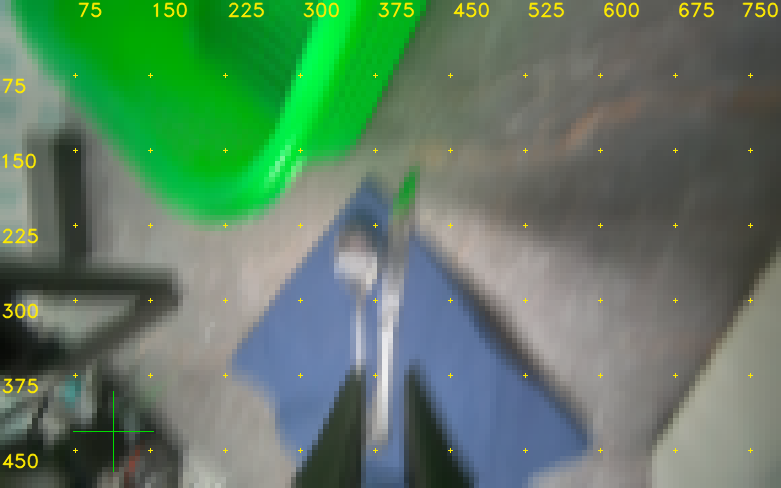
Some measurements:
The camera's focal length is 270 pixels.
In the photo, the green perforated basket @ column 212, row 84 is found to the left of the gripper.
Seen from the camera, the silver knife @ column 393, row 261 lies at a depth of 186 millimetres.
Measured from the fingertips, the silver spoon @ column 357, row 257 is 108 millimetres away.
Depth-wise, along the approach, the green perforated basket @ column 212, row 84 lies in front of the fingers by 172 millimetres.
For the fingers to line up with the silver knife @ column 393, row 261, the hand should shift 8 millimetres right.
